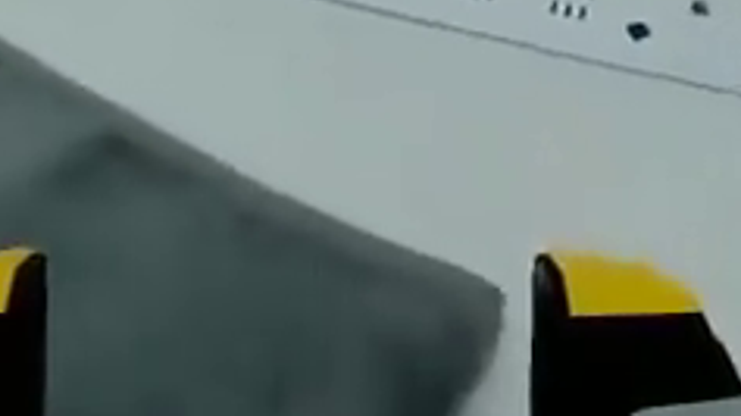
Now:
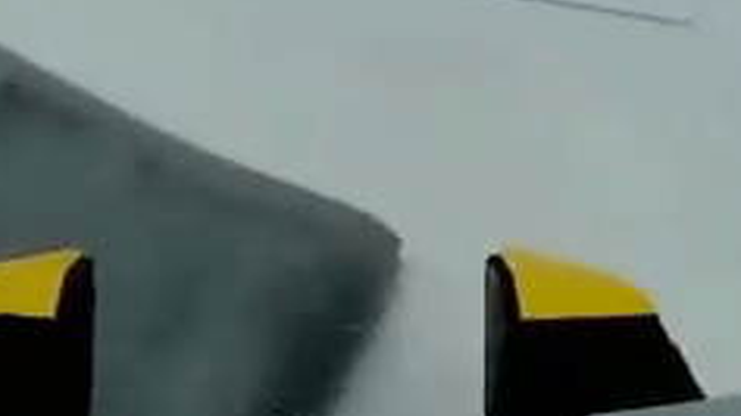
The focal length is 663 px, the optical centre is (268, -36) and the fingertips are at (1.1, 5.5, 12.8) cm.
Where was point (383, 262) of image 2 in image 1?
[486, 320]
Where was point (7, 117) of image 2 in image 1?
[102, 165]
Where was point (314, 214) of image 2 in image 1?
[428, 275]
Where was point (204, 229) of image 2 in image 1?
[311, 287]
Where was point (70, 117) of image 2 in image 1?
[171, 169]
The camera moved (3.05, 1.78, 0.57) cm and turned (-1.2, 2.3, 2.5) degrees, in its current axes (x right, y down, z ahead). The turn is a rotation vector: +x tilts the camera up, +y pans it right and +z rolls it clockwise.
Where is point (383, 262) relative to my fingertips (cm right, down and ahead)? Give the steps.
In image 1: (486, 320)
Lens distortion: too large to triangulate
Estimated depth: about 17.0 cm
Right of the camera: about 3.2 cm
Down from the camera: about 8.3 cm
From the fingertips = (right, down, depth) - fingertips = (3.2, 8.3, 17.0) - (1.1, 5.5, 12.8) = (2.1, 2.8, 4.2) cm
Would closing now pinch that exact spot? no
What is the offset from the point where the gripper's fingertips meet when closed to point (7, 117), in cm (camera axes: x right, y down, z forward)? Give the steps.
In image 1: (102, 165)
Lens distortion: too large to triangulate
Estimated depth: about 24.6 cm
Right of the camera: about -10.4 cm
Down from the camera: about 6.1 cm
From the fingertips = (right, down, depth) - fingertips = (-10.4, 6.1, 24.6) - (1.1, 5.5, 12.8) = (-11.5, 0.6, 11.8) cm
Would closing now pinch that exact spot? no
